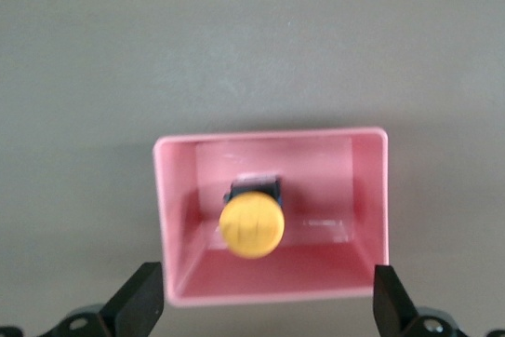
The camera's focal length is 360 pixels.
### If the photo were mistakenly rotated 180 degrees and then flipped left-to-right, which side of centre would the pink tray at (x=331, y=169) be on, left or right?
right

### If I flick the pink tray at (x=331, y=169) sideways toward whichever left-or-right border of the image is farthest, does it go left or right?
left

